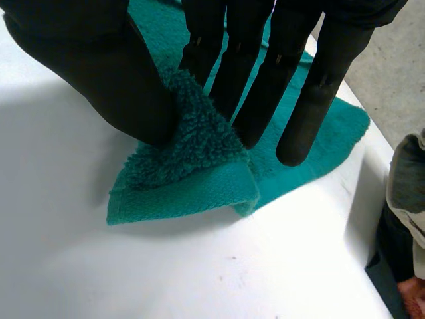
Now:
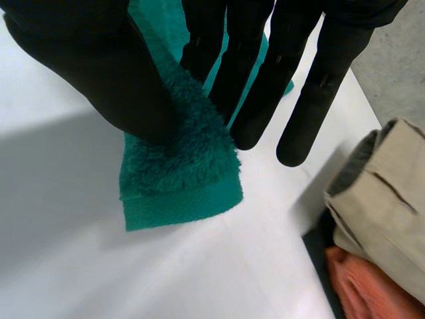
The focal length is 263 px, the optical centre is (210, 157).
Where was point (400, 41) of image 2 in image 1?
[394, 53]
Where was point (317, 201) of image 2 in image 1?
[365, 220]
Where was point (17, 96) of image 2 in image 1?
out of view
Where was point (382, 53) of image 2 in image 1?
[377, 66]
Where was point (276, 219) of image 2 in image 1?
[335, 250]
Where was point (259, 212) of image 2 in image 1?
[316, 242]
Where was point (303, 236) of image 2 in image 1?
[366, 269]
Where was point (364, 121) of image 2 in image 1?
[373, 134]
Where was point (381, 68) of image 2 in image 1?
[378, 81]
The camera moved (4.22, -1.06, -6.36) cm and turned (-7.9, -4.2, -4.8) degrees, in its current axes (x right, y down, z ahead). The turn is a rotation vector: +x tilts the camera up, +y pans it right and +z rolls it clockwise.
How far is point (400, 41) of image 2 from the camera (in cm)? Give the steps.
Match in image 1: (394, 53)
Lens distortion: small
Corrected for the turn = (394, 53) rotated by (7.9, 4.2, 4.8) degrees = (449, 20)
Shift in x = 449 - 400 = 49 px
Pixels from centre = 449 - 210 = 239 px
Depth = (focal length · move right - pixels from centre · move ahead) / shift = (263 · 4.22 - 239 · (-6.36)) / 49 = (1109.86 - (-1520.04)) / 49 = 2629.9 / 49 = 53.7 cm
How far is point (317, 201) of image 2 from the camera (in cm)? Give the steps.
Match in image 1: (365, 220)
Lens distortion: small
Corrected for the turn = (365, 220) rotated by (7.9, 4.2, 4.8) degrees = (383, 198)
Shift in x = 383 - 317 = 66 px
Pixels from centre = 383 - 210 = 173 px
Depth = (focal length · move right - pixels from centre · move ahead) / shift = (263 · 4.22 - 173 · (-6.36)) / 66 = (1109.86 - (-1100.28)) / 66 = 2210.14 / 66 = 33.5 cm
